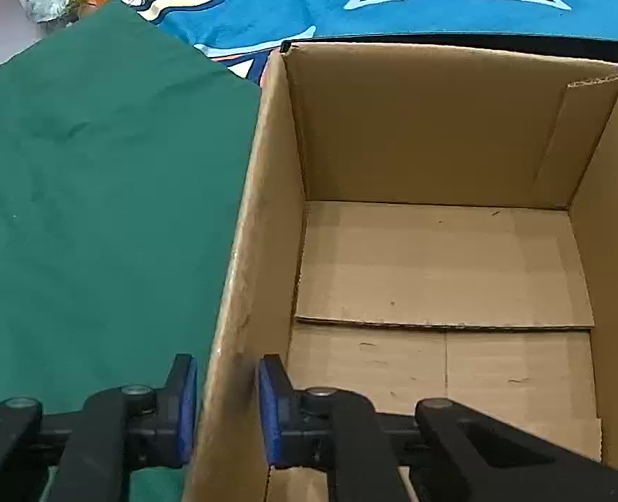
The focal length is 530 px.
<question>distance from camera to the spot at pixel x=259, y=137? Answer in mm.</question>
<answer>roughly 172 millimeters</answer>
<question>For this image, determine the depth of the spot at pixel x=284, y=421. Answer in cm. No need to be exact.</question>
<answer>roughly 10 centimeters</answer>
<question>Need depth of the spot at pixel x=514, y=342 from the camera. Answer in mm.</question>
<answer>roughly 221 millimeters</answer>
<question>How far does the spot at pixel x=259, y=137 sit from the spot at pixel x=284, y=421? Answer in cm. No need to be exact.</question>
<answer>roughly 10 centimeters</answer>
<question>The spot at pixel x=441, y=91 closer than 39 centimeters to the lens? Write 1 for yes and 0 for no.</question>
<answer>1</answer>
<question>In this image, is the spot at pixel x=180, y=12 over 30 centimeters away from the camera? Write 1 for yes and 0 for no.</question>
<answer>1</answer>
